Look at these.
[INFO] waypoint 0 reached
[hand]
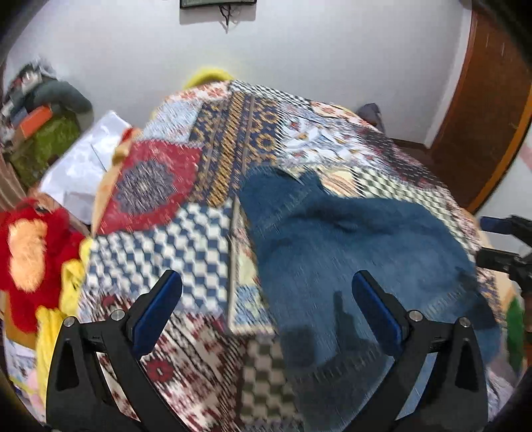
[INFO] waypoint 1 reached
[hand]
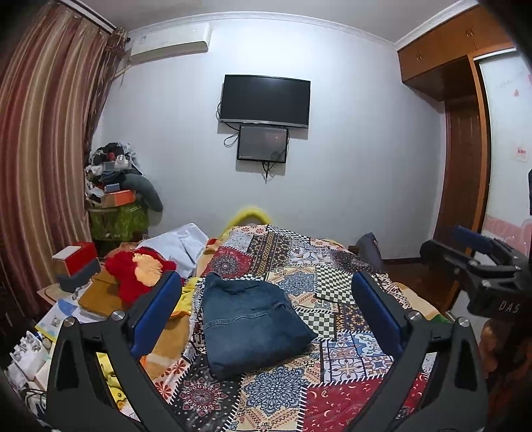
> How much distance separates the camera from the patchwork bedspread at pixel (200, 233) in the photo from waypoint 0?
244 mm
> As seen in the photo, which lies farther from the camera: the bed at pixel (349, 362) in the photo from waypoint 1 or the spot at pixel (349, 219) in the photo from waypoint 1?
the spot at pixel (349, 219) in the photo from waypoint 1
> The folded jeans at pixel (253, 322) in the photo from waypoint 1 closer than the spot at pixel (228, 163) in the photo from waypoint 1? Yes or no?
yes
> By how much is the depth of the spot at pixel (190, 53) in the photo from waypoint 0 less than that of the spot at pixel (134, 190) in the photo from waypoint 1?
602 mm
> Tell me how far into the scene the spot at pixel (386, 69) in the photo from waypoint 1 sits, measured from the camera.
1505 mm
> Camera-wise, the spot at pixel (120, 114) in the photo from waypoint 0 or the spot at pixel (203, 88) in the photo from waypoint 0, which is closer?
the spot at pixel (203, 88) in the photo from waypoint 0
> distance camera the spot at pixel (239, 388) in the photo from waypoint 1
313 mm
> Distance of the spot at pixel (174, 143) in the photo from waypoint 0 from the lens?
362 mm
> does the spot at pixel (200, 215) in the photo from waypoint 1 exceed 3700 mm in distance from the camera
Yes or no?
no
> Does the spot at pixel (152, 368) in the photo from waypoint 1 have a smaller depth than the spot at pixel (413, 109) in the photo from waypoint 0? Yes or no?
yes
